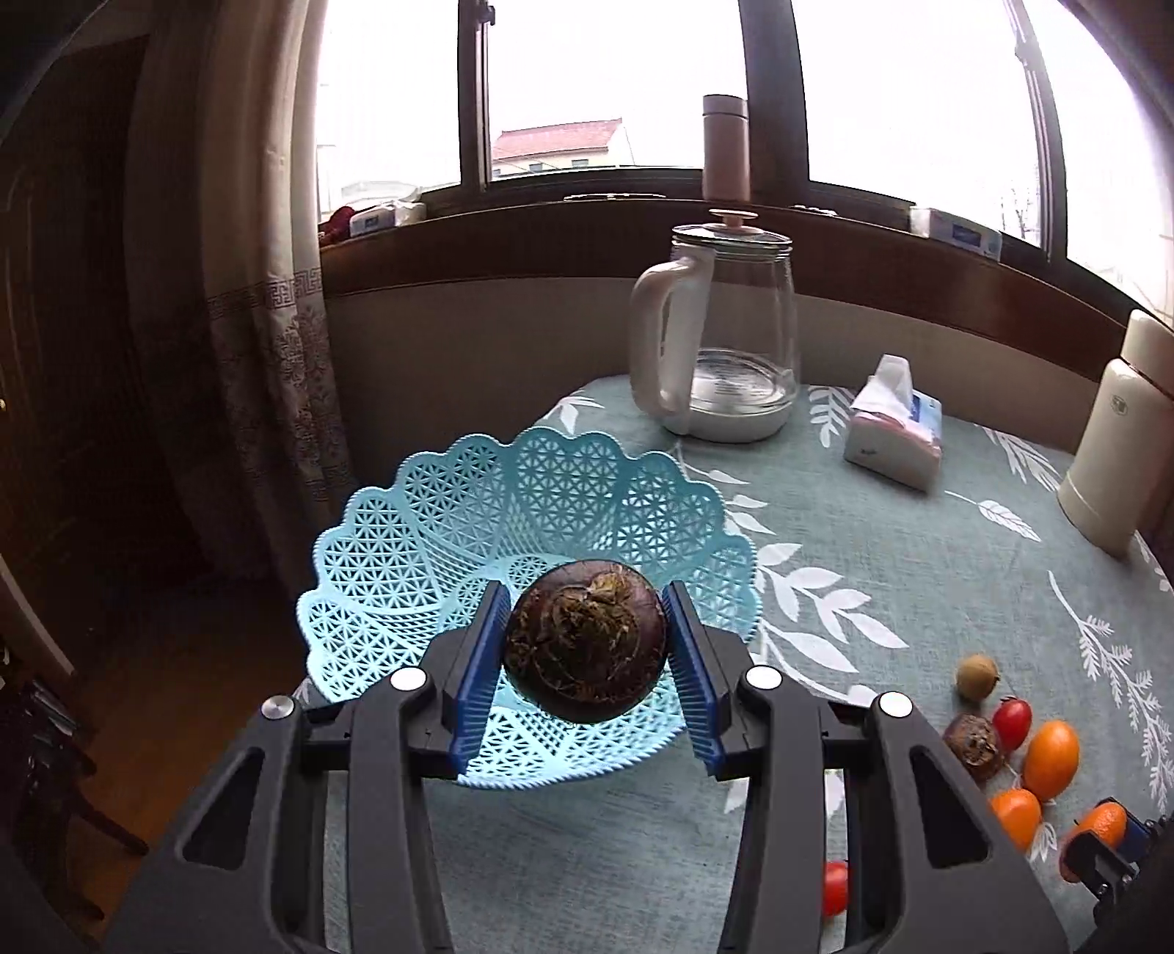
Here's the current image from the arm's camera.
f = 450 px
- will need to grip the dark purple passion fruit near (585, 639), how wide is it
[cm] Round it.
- 4 centimetres
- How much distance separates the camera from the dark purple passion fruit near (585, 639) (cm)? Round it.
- 10 centimetres
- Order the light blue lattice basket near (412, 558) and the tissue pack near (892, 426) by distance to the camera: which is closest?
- the light blue lattice basket
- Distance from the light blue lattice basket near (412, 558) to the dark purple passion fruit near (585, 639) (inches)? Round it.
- 7 inches
